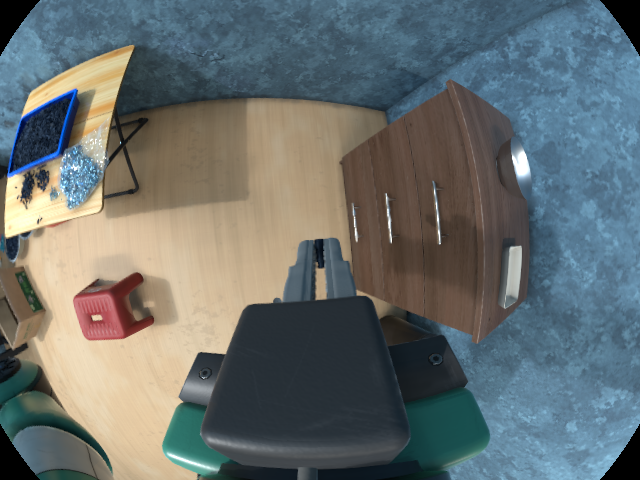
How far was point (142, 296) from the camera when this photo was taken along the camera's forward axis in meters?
0.80

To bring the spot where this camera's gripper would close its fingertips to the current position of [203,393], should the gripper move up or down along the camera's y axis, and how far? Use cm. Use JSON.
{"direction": "down", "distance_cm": 3.6}

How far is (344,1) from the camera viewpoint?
0.41 meters

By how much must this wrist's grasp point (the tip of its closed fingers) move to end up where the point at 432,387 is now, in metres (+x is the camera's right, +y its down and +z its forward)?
(0.028, 0.030, -0.126)

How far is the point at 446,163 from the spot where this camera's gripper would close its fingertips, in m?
0.53

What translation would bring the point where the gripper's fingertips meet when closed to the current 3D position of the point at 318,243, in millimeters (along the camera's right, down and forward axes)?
(-1, -4, -4)

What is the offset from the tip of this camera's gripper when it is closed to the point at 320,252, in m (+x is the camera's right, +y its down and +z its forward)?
(0.001, 0.002, -0.004)

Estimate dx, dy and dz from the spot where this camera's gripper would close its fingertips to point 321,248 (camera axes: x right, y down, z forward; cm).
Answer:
(0.1, -0.1, -0.4)

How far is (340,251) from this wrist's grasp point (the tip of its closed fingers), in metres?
0.03

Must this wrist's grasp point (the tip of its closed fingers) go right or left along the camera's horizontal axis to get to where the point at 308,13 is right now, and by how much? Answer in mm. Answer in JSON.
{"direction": "left", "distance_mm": 38}

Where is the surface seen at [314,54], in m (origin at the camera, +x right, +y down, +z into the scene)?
(-0.023, -0.770, 0.699)

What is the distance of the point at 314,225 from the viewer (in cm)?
110.1

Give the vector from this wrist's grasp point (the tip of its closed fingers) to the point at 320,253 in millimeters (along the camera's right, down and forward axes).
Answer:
(1, 3, -4)

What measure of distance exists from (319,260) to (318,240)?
15mm

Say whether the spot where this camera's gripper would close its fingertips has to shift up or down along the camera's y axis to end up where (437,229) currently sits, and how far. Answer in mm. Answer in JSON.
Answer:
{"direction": "up", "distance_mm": 34}

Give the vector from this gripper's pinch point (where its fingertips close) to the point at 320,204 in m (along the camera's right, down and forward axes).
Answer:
(0.003, -0.186, 0.942)

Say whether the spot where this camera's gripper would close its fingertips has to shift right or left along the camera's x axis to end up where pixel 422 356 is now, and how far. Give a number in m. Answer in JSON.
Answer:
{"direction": "right", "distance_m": 0.029}

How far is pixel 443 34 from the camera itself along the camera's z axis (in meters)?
0.51
